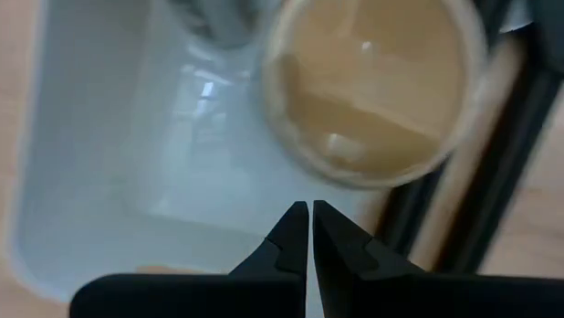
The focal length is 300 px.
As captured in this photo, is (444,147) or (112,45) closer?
(444,147)

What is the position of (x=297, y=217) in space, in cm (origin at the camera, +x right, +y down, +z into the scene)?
(0.5, 1.8, 8.8)

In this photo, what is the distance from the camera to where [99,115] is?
176 millimetres

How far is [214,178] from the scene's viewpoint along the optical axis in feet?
0.614

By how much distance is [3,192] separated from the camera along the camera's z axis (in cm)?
17.8

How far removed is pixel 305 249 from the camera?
2.71 inches

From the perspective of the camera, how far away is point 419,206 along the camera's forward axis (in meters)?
0.188

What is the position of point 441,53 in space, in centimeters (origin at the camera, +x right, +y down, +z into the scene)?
(7.4, -4.9, 13.6)

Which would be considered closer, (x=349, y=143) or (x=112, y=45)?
(x=349, y=143)

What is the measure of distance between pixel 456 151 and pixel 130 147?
0.688 feet

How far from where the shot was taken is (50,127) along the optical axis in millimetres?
174

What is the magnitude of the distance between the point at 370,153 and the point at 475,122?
0.103 metres

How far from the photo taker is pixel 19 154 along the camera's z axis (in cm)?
17.5

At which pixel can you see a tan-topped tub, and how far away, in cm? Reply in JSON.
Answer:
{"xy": [370, 87], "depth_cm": 14.3}

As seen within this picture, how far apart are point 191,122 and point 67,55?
0.258ft

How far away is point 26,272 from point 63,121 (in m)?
0.100

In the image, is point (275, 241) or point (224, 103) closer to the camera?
point (275, 241)

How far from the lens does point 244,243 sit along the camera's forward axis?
7.79 inches
